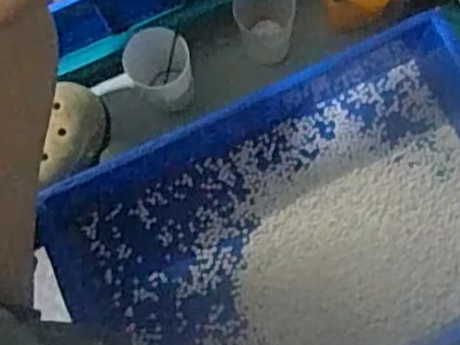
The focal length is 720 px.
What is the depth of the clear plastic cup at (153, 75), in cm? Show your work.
Edges: (164, 27), (164, 111)
True size ~ 8.9 cm
Size in pixels = 111 - 27 = 84 px
Distance from the camera = focal length * true size / size in pixels = 720 * 8.9 / 84 = 76.3 cm
